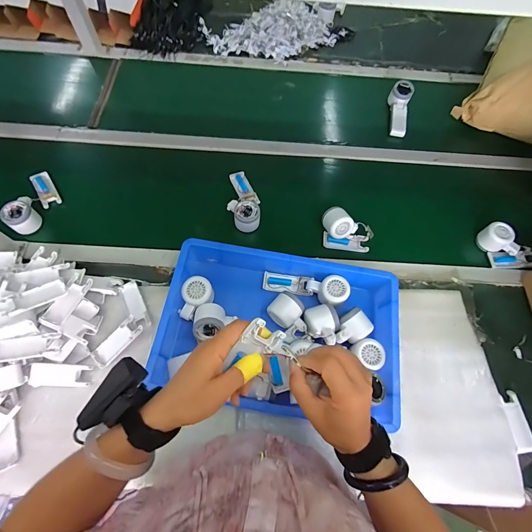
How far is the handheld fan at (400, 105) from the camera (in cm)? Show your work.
Edges: (403, 80), (392, 136)
Actual size ≈ 16.5 cm
Apparent size = √((403 - 392)² + (136 - 80)²) = 57 px
Focal length ≈ 310 px
Distance from the camera = focal length · actual size / apparent size = 310 · 16.5 / 57 = 89.7 cm
